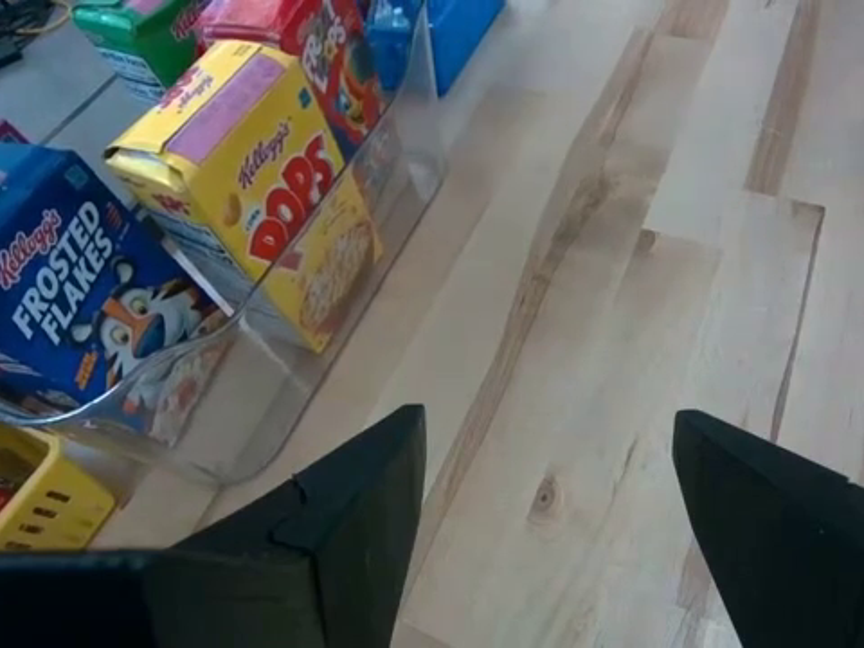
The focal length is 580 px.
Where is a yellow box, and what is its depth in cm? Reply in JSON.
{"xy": [227, 161], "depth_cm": 20.7}
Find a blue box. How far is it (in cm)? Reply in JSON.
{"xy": [58, 297], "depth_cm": 21.3}
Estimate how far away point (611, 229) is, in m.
0.319
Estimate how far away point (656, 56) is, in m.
0.391
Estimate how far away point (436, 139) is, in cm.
36.8
